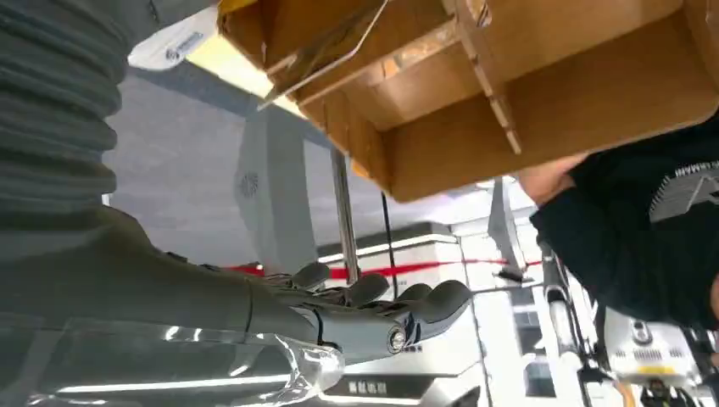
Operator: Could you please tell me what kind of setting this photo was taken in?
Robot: An indoor workspace or lab
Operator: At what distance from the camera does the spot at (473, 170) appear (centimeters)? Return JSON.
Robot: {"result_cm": 25.0}
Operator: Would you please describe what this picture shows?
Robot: A dark grey robotic hand reaches out in a bright indoor space, near a brown divided box and a person in a dark top.
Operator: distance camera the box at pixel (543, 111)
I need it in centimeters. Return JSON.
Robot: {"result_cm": 23.2}
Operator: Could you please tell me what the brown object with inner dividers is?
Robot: A compartmented box
